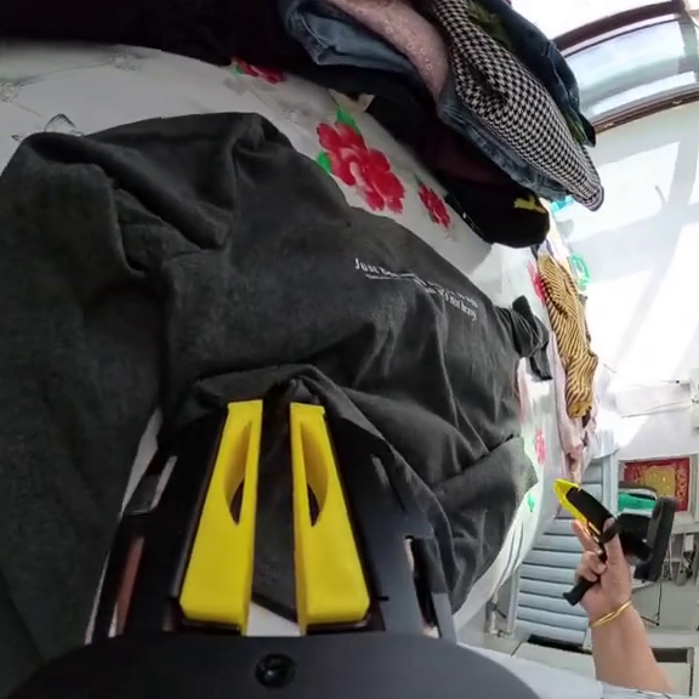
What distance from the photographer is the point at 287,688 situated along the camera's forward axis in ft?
0.115

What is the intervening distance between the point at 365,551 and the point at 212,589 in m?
0.034

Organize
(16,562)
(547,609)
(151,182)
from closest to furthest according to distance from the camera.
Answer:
(16,562)
(151,182)
(547,609)

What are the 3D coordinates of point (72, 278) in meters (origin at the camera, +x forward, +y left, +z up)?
(0.142, 0.143, 0.044)

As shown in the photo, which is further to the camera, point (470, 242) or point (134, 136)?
point (470, 242)

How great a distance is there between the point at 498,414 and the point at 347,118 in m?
0.480

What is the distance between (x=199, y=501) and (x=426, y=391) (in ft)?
0.955

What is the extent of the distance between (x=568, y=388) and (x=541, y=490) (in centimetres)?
42.7

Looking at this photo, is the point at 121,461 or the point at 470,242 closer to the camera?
the point at 121,461

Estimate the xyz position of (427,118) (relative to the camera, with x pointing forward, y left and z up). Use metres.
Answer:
(0.508, -0.144, 0.384)

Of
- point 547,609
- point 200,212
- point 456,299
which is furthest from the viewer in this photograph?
point 547,609

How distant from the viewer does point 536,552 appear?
199.1 centimetres

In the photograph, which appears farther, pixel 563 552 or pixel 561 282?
pixel 563 552

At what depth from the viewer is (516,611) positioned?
1.925m

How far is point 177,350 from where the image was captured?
17.0cm

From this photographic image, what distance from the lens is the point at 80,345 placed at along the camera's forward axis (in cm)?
14.1

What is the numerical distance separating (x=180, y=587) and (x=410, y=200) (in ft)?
1.764

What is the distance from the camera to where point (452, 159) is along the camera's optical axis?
1.781ft

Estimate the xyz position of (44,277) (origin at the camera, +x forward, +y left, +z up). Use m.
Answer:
(0.132, 0.155, 0.046)

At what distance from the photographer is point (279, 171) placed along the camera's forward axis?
0.924ft

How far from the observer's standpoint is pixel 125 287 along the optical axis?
160mm

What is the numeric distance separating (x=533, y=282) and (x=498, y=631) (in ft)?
8.486

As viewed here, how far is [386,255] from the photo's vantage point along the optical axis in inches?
14.00
